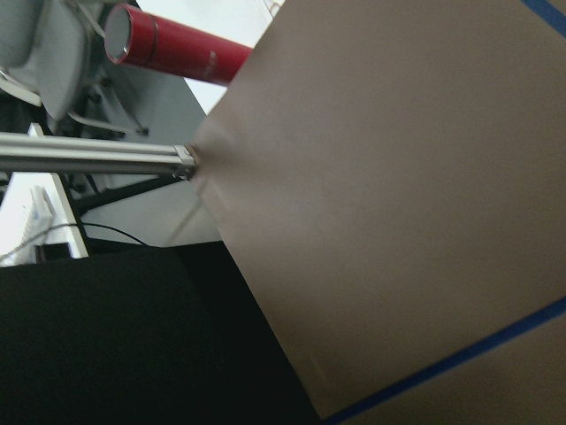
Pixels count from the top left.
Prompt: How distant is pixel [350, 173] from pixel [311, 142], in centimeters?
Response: 5.3 cm

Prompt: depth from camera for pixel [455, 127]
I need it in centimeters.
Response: 30.6 cm

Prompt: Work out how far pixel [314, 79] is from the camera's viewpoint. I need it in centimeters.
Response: 38.2 cm

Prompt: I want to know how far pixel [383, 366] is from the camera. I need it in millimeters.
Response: 352 mm

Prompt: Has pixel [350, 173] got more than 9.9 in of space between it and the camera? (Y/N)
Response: Y

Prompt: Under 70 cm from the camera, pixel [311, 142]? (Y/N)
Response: Y

